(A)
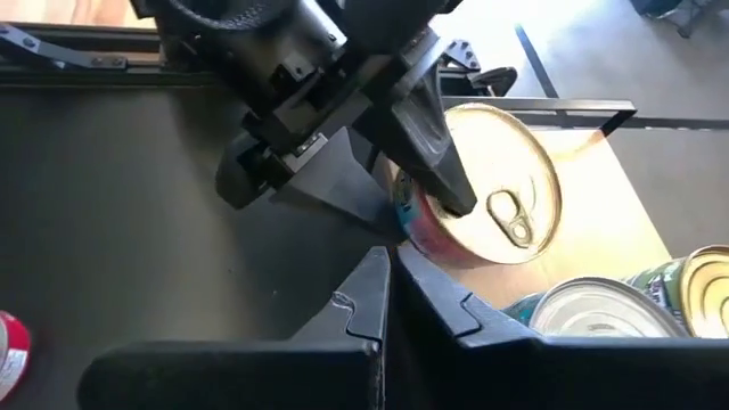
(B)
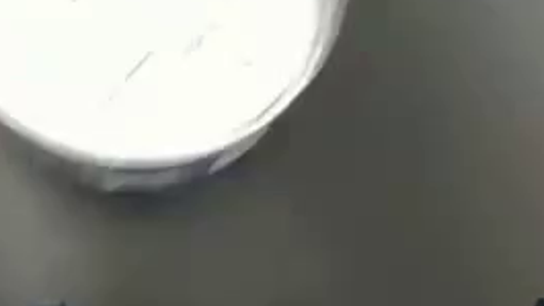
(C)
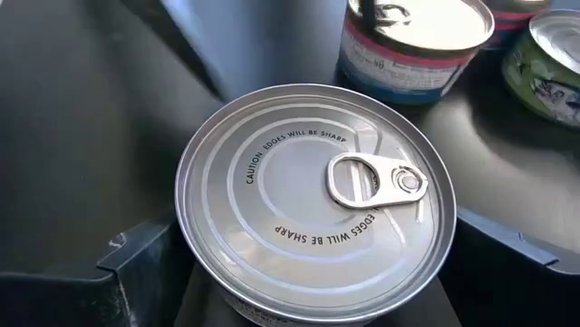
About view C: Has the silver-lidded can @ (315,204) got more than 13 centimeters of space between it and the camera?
Nope.

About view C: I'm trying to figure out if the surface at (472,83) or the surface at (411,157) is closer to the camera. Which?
The surface at (411,157) is closer to the camera.

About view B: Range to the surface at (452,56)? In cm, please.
About 20.9 centimeters from the camera.

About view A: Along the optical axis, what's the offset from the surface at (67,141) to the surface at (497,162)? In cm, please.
My estimate is -18.7 centimeters.

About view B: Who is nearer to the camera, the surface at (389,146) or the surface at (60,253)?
The surface at (60,253) is in front.

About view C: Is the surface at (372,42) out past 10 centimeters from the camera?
Yep.

